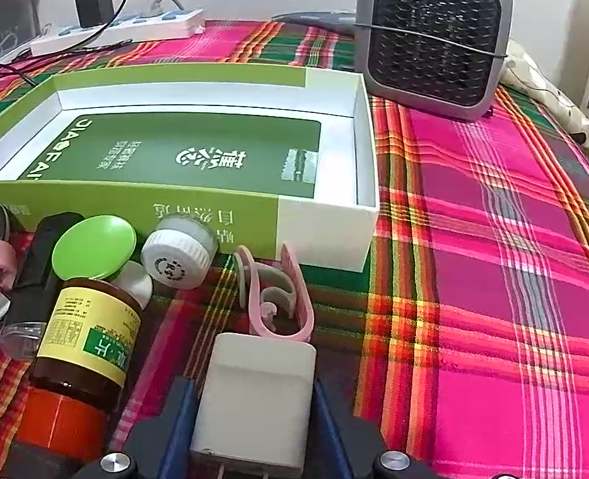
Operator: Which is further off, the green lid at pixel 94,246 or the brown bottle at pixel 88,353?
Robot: green lid
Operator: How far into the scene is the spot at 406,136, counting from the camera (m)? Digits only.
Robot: 0.255
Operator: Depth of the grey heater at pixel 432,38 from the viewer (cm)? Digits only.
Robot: 24.2
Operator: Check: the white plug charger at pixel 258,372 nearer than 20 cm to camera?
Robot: yes
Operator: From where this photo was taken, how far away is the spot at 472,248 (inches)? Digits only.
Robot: 7.1
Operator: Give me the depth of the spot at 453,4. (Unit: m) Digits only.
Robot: 0.223
